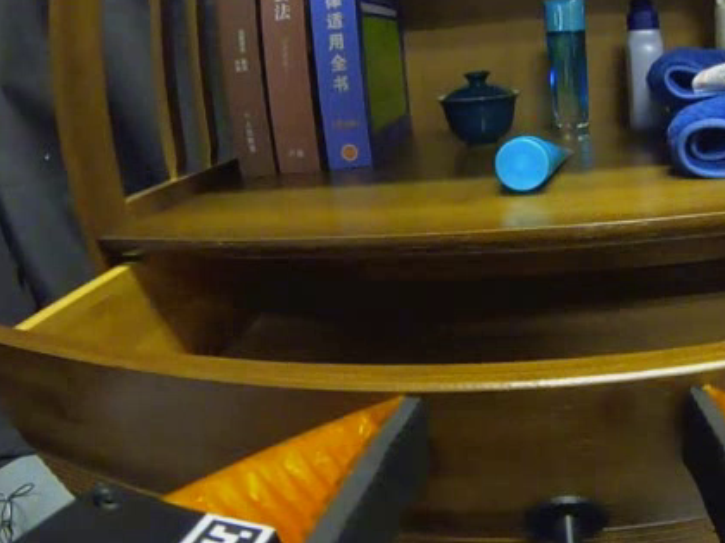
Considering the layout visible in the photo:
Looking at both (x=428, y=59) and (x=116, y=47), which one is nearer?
(x=428, y=59)

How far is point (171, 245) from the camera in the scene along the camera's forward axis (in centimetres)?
31.7

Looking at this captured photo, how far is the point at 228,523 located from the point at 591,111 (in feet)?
1.889

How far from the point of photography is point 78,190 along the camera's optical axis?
299 mm

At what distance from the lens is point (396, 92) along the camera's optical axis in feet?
1.754

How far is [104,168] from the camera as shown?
0.315 meters

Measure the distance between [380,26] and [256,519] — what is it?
48.2cm

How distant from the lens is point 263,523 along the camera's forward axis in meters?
0.099

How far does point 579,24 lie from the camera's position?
1.393ft

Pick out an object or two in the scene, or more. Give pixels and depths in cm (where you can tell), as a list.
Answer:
- wooden cabinet [87, 54]
- small white bottle [646, 61]
- countertop [470, 205]
- small dark blue lidded pot [477, 107]: 45.7 cm
- tall clear bottle [565, 61]

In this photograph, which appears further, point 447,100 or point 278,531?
point 447,100

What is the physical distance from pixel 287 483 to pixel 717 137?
12.01 inches

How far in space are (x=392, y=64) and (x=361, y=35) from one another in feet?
0.363

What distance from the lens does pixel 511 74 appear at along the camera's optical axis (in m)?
0.550

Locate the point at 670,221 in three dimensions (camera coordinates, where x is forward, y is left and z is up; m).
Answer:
(0.230, -0.140, 0.024)

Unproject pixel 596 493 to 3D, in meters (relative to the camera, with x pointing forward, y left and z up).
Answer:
(0.157, -0.066, -0.085)

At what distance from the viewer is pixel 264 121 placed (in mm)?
458

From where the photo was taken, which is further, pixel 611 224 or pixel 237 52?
pixel 237 52
